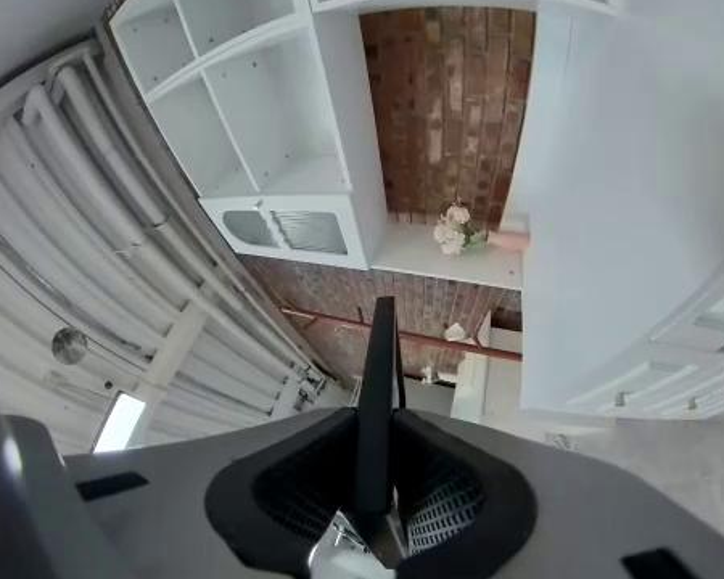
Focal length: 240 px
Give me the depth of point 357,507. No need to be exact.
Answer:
7 cm
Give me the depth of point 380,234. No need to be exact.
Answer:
90 cm
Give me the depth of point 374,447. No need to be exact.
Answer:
9 cm
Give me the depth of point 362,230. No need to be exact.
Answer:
74 cm
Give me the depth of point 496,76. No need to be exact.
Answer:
48 cm
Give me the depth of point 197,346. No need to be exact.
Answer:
197 cm
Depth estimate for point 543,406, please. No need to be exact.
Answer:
45 cm
